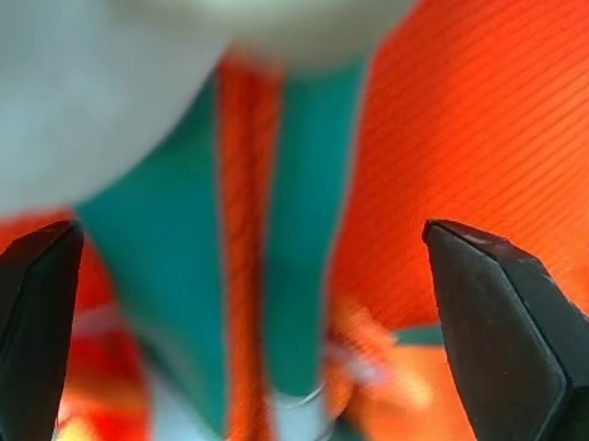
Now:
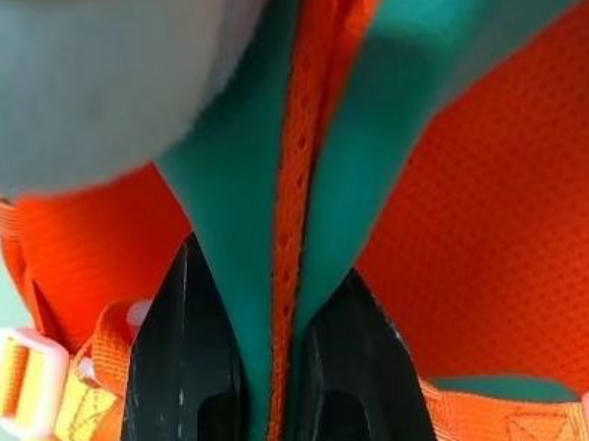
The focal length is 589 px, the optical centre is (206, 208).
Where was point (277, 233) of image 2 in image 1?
moved
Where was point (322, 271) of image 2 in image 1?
moved
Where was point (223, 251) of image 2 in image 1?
moved
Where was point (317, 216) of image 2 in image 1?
moved
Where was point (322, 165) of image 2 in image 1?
moved
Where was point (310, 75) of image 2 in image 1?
moved
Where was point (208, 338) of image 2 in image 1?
moved
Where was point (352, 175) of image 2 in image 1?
moved
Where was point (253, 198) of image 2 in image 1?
moved
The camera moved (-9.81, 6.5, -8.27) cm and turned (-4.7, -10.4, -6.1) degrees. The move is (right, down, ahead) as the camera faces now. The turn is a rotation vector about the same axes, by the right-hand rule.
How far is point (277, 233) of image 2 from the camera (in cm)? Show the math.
Same point in image 1: it moved, so can't triangulate
Depth by eye ≈ 7.9 cm
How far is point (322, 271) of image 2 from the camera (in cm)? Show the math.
Same point in image 1: it moved, so can't triangulate
Depth by eye ≈ 8.4 cm
